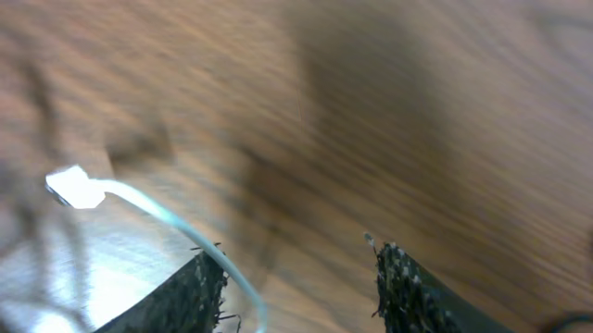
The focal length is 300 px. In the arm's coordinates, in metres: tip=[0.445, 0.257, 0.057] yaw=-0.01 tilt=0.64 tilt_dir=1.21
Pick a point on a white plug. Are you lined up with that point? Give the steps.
White plug: pixel (69, 183)
Going straight down, the gripper lands at: (264, 252)
Gap right in the image ≈ -0.089 m
Gap up in the image ≈ 0.032 m
Image right, in the arm's axes = (cos(yaw), sin(yaw)) = (cos(-0.01), sin(-0.01)) = (1.000, -0.010)
Image up, in the arm's axes = (-sin(yaw), cos(yaw)) = (0.010, 1.000)
Move = gap right × image right + gap up × image up = -0.089 × (1.000, -0.010) + 0.032 × (0.010, 1.000) = (-0.089, 0.033) m
Target = tip + move = (0.445, 0.257) + (-0.089, 0.033) = (0.356, 0.290) m
Distance to move = √((-0.089)² + 0.033²) = 0.095 m
Lined up (within 0.02 m)? 0.095 ≥ 0.02, so no
